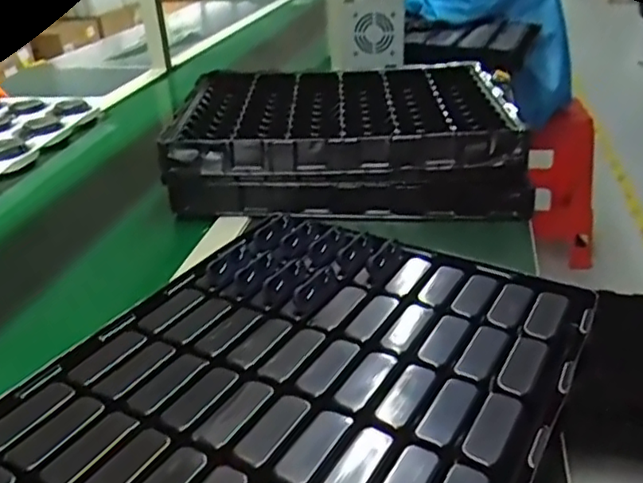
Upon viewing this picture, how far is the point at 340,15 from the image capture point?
1226 millimetres

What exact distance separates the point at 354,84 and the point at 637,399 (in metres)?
0.838

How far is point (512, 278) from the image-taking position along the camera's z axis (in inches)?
22.66

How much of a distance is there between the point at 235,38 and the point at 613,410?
183.3 centimetres

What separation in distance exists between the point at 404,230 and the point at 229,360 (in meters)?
0.367

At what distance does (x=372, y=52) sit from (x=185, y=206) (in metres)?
0.566

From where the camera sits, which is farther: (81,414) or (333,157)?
(333,157)

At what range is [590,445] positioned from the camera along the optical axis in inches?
52.32

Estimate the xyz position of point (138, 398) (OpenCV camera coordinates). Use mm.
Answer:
(-129, 111, 448)

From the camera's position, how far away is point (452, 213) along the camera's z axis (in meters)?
0.776

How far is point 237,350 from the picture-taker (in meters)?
0.493

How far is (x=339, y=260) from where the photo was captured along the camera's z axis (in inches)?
22.60

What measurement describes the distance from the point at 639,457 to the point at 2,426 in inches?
50.80

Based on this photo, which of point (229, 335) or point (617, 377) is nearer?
point (229, 335)

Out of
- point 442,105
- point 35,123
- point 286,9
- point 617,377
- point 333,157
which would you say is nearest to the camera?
point 333,157

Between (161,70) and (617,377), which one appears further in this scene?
(161,70)

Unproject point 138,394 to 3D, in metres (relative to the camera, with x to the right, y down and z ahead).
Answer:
(-0.131, 0.109, 0.453)

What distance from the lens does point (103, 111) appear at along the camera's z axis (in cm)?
126.3

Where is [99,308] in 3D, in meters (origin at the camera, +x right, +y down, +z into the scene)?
(-0.294, 0.089, 0.842)

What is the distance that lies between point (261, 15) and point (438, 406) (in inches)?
91.33

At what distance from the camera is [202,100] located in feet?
3.138

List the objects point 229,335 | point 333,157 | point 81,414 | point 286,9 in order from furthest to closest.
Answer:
point 286,9 > point 333,157 > point 229,335 > point 81,414

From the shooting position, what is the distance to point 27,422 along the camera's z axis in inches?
16.97
